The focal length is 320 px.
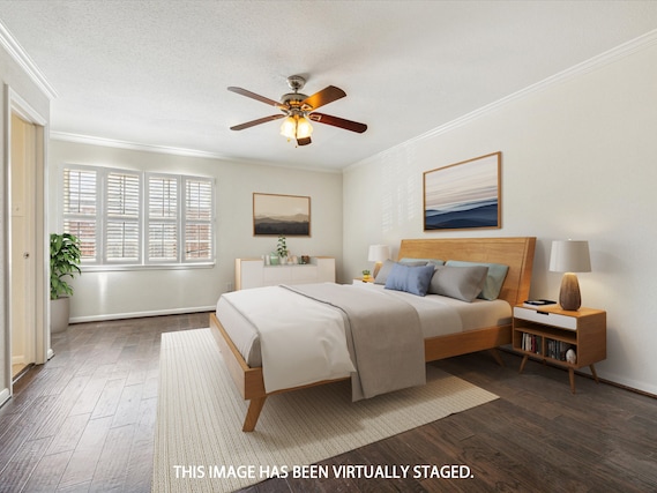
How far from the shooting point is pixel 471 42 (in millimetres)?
2492

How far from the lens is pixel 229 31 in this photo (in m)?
2.34

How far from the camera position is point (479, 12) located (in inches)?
85.4

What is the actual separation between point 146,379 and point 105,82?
2.84m

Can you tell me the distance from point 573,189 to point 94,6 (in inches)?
161

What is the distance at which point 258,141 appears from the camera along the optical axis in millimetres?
4787

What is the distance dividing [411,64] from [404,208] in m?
2.48

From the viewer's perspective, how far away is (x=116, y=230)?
4.87 m

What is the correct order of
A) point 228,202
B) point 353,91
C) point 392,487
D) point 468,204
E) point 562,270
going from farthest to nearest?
point 228,202 → point 468,204 → point 353,91 → point 562,270 → point 392,487

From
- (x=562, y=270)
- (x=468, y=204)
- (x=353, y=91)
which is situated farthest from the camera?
(x=468, y=204)

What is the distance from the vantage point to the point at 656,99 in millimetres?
2477

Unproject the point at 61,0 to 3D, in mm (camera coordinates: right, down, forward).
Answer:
(-1741, -1605, 2038)

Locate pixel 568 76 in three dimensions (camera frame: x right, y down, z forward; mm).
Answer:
(2228, -1576, 2962)

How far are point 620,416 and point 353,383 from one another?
1835mm

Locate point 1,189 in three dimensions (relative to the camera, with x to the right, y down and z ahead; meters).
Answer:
(-2.45, -0.42, 2.33)

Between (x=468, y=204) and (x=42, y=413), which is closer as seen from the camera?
(x=42, y=413)

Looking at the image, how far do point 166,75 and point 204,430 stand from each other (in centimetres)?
300

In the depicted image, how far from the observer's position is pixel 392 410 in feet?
7.44

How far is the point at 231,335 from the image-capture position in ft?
8.36

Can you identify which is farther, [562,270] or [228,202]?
[228,202]

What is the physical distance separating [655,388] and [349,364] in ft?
7.93

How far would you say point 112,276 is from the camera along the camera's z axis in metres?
4.84

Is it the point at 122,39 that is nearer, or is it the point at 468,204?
the point at 122,39
